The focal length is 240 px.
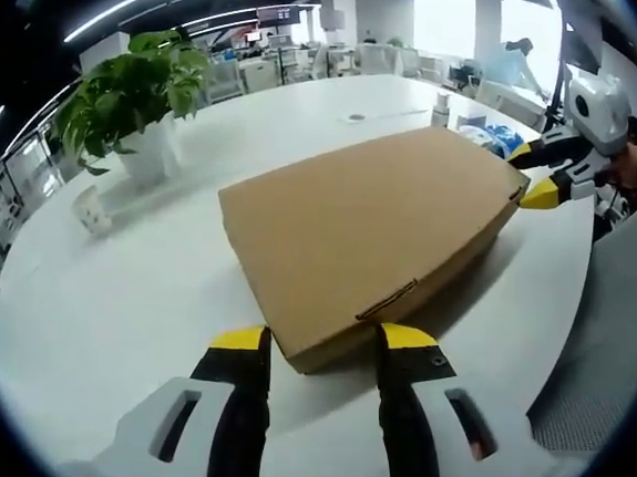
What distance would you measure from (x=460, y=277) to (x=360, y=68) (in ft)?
10.533

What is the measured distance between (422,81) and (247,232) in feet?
12.775

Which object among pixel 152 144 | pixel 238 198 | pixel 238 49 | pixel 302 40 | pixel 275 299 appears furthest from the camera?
pixel 238 49

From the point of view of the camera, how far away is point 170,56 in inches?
11.11

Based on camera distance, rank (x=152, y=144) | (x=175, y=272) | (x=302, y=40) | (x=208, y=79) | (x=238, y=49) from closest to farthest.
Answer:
1. (x=175, y=272)
2. (x=152, y=144)
3. (x=208, y=79)
4. (x=302, y=40)
5. (x=238, y=49)

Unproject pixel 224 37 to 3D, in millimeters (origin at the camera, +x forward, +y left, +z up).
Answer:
(3959, 2437, 5115)

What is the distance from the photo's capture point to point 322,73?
102.96 inches

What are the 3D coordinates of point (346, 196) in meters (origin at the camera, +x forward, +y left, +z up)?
(0.169, -0.020, 0.031)

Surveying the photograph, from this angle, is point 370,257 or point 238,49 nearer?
point 370,257

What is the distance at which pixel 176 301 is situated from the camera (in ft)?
0.723

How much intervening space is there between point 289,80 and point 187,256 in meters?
3.234

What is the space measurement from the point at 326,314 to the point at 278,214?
0.265ft

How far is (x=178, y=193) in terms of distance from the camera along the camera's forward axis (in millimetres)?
361

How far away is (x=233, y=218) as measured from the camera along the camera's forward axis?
16.4cm

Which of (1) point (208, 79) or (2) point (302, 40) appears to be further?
(2) point (302, 40)

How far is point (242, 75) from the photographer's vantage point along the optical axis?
243.2 cm

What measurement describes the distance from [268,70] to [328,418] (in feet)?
10.981

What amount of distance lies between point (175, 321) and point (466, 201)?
297 mm

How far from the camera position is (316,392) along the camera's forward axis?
0.525 ft

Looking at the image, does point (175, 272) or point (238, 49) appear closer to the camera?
point (175, 272)

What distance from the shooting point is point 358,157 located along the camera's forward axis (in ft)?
0.670

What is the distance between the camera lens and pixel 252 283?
0.128 m

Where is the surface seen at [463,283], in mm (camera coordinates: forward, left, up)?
(211, -153, -50)
